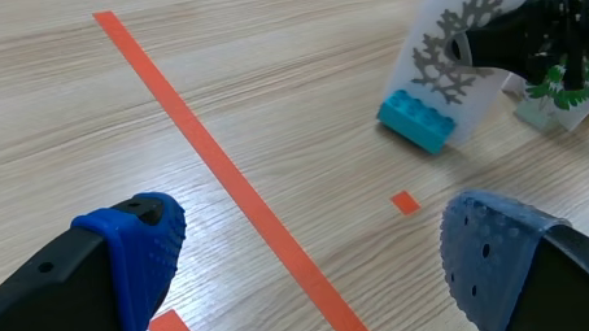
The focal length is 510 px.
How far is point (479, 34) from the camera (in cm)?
37.3
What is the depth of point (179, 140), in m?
0.420
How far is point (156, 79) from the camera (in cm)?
46.1
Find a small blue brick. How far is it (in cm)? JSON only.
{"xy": [402, 113], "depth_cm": 44.7}
